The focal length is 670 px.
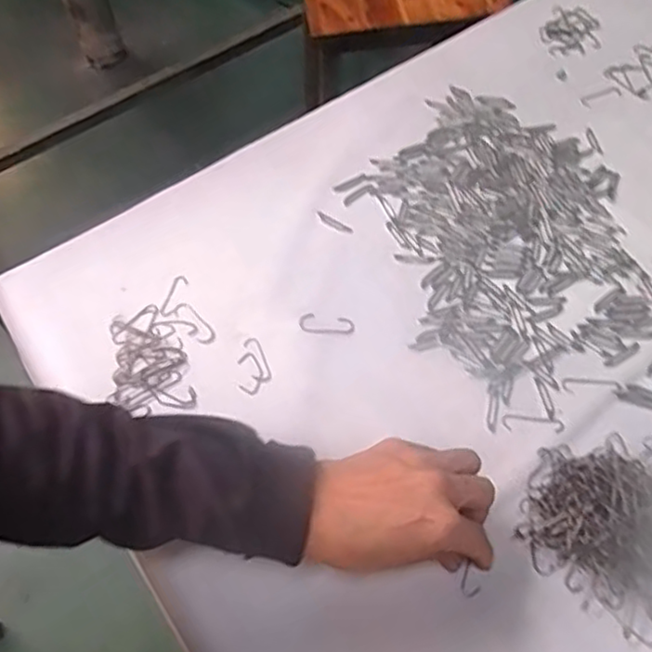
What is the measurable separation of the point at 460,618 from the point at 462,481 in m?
0.094

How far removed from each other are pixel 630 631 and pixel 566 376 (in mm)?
172

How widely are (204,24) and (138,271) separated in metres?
1.700

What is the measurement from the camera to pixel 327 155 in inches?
24.28

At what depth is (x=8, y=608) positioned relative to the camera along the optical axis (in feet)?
3.946

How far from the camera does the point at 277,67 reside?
4.986 ft

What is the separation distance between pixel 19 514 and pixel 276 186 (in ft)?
1.174

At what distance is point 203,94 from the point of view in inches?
59.64

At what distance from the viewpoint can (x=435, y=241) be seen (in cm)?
56.7

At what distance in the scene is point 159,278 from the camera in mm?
551

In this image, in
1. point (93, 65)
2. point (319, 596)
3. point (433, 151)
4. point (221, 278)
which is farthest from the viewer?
point (93, 65)

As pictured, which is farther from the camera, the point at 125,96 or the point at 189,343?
the point at 125,96

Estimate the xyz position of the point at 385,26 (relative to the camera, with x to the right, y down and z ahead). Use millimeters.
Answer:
(88, -438, 987)

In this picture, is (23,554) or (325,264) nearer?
(325,264)

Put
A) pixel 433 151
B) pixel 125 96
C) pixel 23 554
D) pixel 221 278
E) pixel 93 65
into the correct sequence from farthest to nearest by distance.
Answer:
1. pixel 93 65
2. pixel 125 96
3. pixel 23 554
4. pixel 433 151
5. pixel 221 278

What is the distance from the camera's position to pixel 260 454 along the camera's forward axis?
367mm

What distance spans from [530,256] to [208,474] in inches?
13.08

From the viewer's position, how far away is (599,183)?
1.936 feet

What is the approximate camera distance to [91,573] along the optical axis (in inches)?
49.70

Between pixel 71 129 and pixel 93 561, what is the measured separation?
83.5cm

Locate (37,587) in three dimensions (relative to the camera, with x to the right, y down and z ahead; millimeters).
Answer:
(-532, 482, 1244)

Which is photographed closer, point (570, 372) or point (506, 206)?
point (570, 372)

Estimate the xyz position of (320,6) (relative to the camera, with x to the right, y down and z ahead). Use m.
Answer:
(-0.008, -0.474, 1.000)
